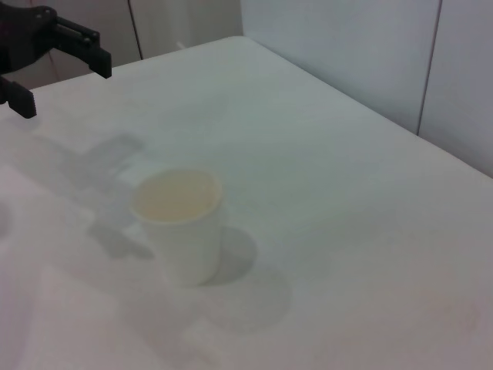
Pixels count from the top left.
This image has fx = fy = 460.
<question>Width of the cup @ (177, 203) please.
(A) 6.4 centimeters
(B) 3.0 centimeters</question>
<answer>A</answer>
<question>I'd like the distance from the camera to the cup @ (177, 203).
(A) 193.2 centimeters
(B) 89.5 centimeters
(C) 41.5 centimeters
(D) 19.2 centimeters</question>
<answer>C</answer>
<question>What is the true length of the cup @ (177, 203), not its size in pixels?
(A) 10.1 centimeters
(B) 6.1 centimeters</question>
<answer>A</answer>
